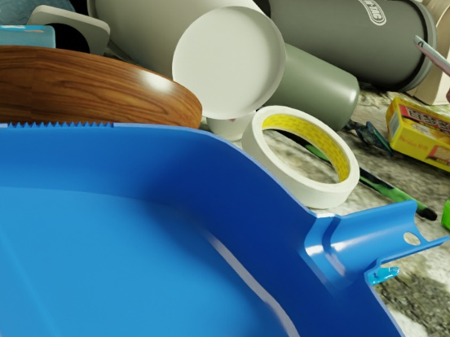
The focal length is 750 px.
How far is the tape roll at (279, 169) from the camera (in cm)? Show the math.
Edges: (256, 111), (348, 197)
Actual size ≈ 9.6 cm
Size in pixels = √((348 − 256)² + (197 − 111)²) = 126 px
Distance from the camera = focal length × actual size ÷ size in pixels = 750 × 9.6 ÷ 126 = 57.1 cm
